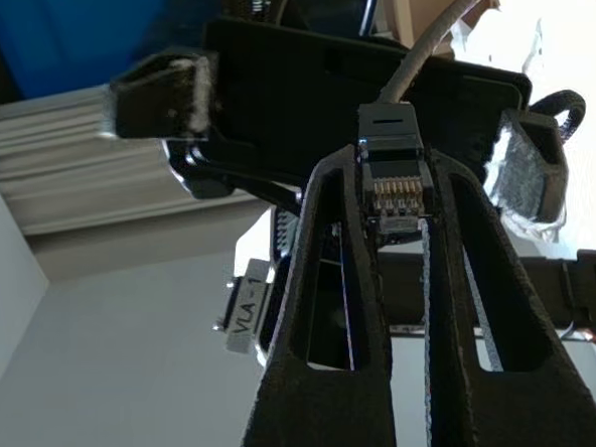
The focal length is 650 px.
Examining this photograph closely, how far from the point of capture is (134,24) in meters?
3.032

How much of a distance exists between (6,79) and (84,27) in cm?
49.3

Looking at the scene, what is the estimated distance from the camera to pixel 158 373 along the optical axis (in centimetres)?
279.9

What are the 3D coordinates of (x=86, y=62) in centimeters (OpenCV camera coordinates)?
(-102.1, -78.1, 318.2)

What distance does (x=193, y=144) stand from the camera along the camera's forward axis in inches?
9.17

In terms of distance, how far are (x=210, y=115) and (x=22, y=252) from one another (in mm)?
3407

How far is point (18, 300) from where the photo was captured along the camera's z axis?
10.770 ft

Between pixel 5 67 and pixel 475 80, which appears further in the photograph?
pixel 5 67

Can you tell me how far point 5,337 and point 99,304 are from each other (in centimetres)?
43.5

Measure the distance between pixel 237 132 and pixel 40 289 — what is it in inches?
137.47

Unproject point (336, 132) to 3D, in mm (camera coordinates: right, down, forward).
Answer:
(14, -32, 223)

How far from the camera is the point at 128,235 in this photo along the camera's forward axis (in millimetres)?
3446

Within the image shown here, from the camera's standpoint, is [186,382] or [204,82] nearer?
[204,82]

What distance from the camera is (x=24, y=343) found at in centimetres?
318.8

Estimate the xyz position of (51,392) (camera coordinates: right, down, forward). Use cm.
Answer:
(-104.0, 71.4, 286.4)

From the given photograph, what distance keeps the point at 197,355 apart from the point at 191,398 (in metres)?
0.212

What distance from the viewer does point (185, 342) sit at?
2.896m

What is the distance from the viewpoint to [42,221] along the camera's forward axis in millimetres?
3495

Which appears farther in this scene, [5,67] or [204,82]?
[5,67]

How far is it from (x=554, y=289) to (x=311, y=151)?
1.390ft

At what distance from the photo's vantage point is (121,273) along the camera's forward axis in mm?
3386
